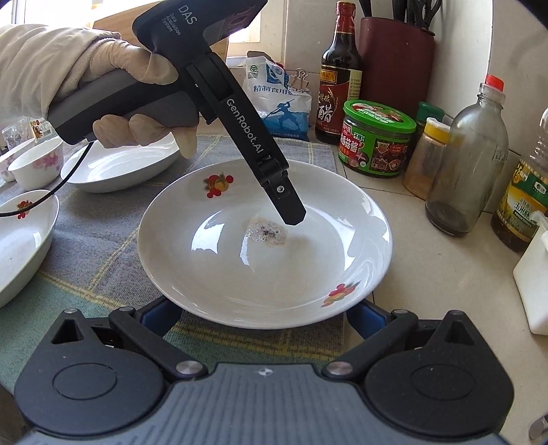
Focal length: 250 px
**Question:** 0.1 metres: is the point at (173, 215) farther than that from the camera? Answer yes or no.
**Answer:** Yes

